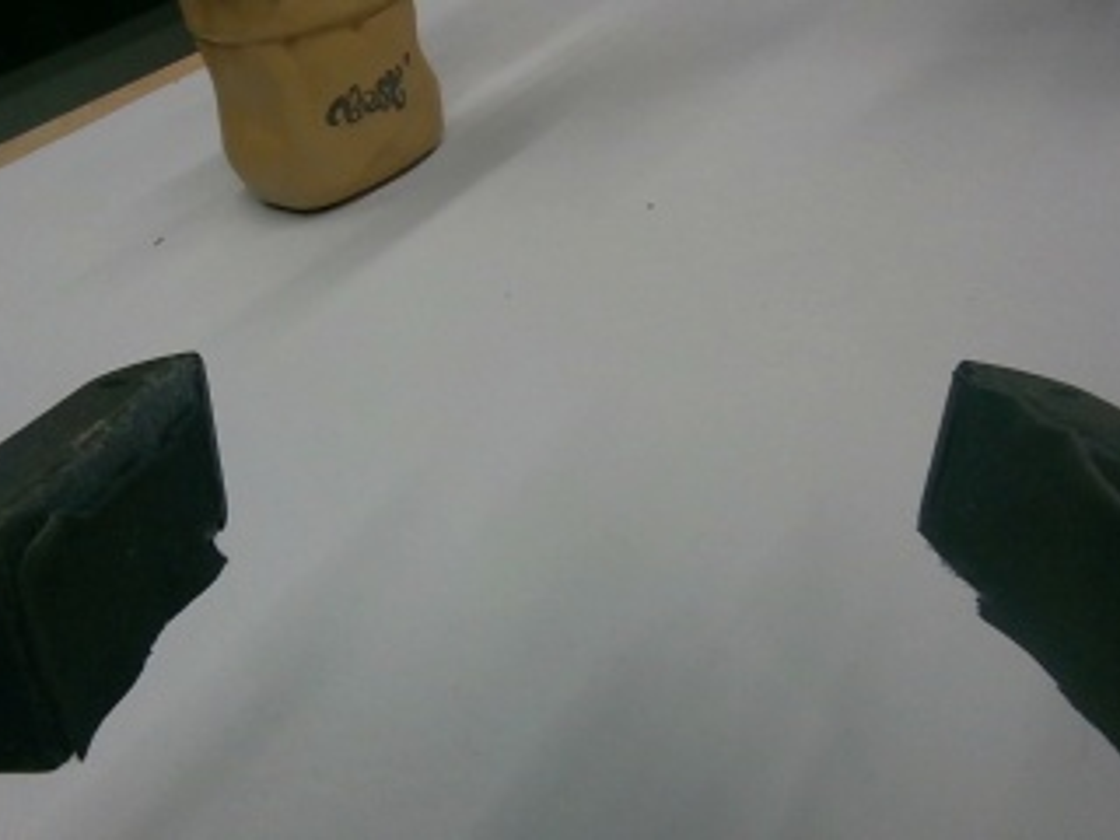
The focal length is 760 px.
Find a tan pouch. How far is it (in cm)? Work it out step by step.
Position in the image: (320, 68)
Opposite edges: (221, 114), (418, 53)
Apparent span = √((418 − 221)² + (114 − 53)²) = 206 px
Actual span ≈ 7.2 cm
Distance = focal length × actual span / apparent span = 760 × 7.2 / 206 = 26.6 cm
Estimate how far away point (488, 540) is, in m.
0.164
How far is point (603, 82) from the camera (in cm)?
32.5
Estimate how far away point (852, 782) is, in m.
0.119
